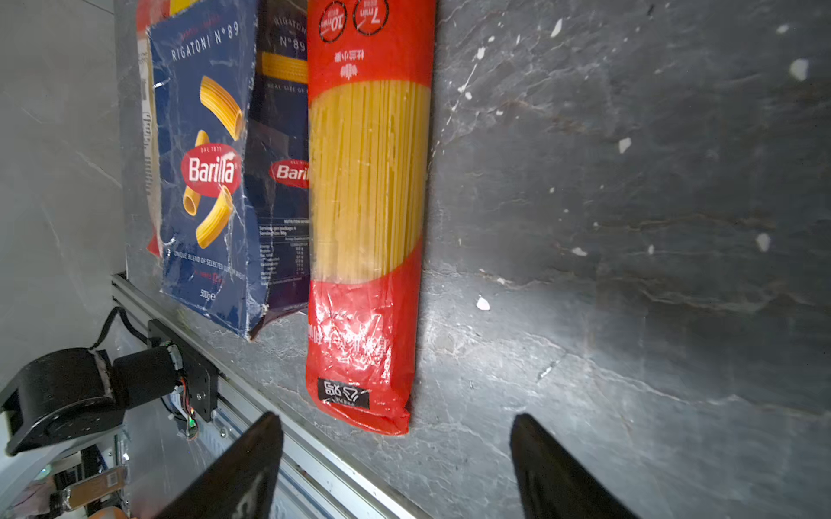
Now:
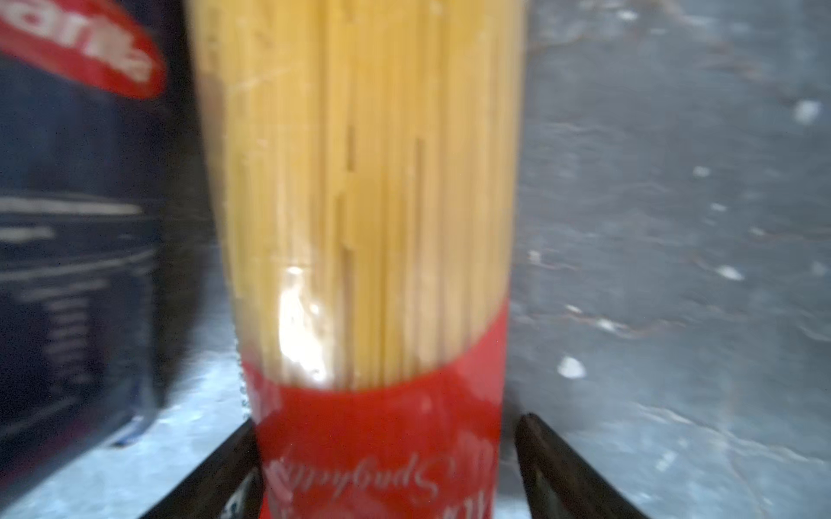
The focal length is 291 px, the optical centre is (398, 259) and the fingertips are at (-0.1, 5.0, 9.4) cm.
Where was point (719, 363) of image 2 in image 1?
[577, 310]
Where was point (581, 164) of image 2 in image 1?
[479, 192]
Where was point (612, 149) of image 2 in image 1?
[496, 183]
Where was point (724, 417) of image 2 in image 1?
[585, 348]
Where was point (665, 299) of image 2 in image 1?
[536, 267]
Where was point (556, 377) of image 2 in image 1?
[475, 308]
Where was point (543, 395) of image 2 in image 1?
[469, 317]
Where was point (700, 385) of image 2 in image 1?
[565, 324]
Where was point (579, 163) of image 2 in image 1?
[478, 192]
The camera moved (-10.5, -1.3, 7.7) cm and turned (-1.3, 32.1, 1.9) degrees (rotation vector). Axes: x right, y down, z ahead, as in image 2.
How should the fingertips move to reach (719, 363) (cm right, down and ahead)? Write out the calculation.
Match in image 1: (577, 310)
Lens distortion: small
Corrected for the turn = (577, 310) rotated by (1.3, -32.1, -1.9) degrees = (396, 293)
Parallax in x = 396 − 719 = -323 px
Pixels from centre = 396 − 398 = -2 px
Depth = (focal length × move right − pixels from centre × move ahead) / parallax = (291 × (-10.5) − (-2) × 7.7) / (-323) = (-3055.5 − (-15.4)) / (-323) = -3040.1 / (-323) = 9.4 cm
Right of the camera ≈ 10.4 cm
Down from the camera ≈ 3.1 cm
Offset = (right, down, depth) − fingertips = (10.4, 3.1, 9.4) − (-0.1, 5.0, 9.4) = (10.5, -1.9, 0.0) cm
Between the fingers? no
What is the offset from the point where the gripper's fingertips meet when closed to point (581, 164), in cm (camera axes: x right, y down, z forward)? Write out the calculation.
Match in image 1: (479, 192)
Lens distortion: small
Corrected for the turn = (479, 192) rotated by (1.3, -32.1, -1.9) degrees = (309, 184)
Parallax in x = 309 − 581 = -272 px
Pixels from centre = 309 − 398 = -89 px
Depth = (focal length × move right − pixels from centre × move ahead) / parallax = (291 × (-10.5) − (-89) × 7.7) / (-272) = (-3055.5 − (-685.3)) / (-272) = -2370.2 / (-272) = 8.7 cm
Right of the camera ≈ 5.5 cm
Down from the camera ≈ -2.7 cm
Offset = (right, down, depth) − fingertips = (5.5, -2.7, 8.7) − (-0.1, 5.0, 9.4) = (5.6, -7.7, -0.7) cm
Between the fingers? no
